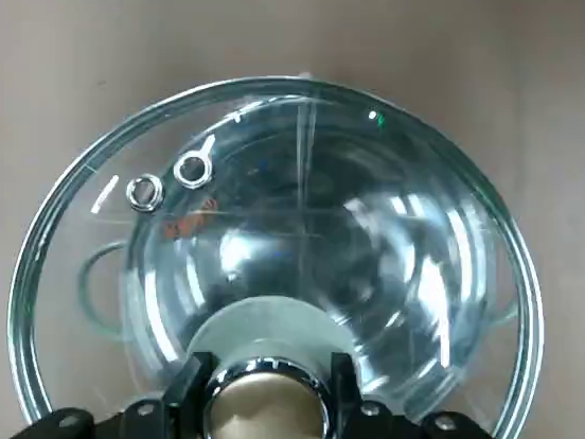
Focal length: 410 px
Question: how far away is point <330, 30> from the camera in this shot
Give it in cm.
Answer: 37.4cm

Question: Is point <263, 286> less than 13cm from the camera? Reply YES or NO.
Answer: NO

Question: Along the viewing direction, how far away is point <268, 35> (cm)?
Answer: 37.1cm

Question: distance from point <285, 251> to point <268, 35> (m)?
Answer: 0.217m

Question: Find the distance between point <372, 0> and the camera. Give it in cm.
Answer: 37.3cm

